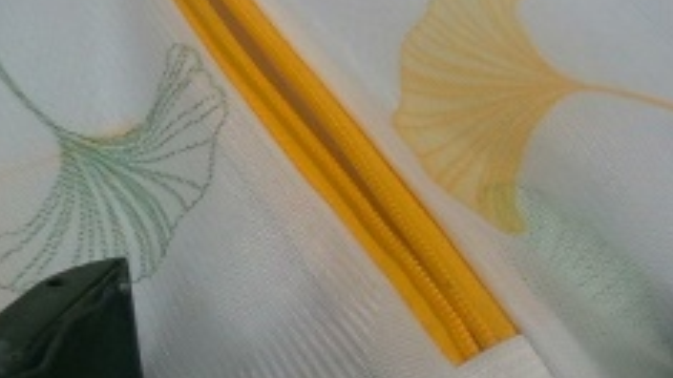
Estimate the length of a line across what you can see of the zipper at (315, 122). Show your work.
Actual size ≈ 1.3 cm
Edges: (284, 147), (338, 105)
Size in the image = √((338 − 284)² + (147 − 105)²) = 68 px
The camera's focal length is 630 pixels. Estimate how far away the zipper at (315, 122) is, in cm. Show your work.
Distance = focal length × actual size / size in the image = 630 × 1.3 / 68 = 12.0 cm
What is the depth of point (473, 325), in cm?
9.4
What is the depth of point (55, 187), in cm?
11.3
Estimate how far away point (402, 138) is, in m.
0.116
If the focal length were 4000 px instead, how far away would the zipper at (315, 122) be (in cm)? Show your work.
Distance = focal length × actual size / size in the image = 4000 × 1.3 / 68 = 76.5 cm
